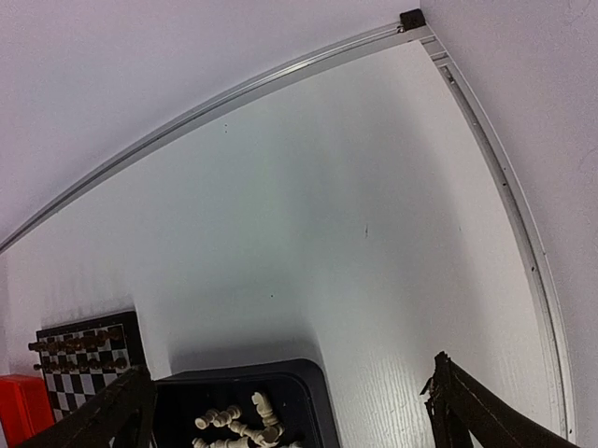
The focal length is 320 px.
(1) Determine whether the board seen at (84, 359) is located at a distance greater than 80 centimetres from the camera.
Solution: No.
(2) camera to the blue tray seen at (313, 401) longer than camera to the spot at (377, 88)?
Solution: No.
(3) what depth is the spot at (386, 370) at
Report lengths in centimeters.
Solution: Approx. 26.9 centimetres.
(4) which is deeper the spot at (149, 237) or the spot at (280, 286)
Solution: The spot at (149, 237).
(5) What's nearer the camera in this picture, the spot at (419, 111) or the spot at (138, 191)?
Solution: The spot at (419, 111).
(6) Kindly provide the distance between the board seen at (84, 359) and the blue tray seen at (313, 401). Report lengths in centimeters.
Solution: Approx. 35.5 centimetres.
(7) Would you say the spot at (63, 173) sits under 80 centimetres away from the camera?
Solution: Yes.
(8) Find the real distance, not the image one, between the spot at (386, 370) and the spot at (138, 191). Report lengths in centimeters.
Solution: Approx. 37.6 centimetres.
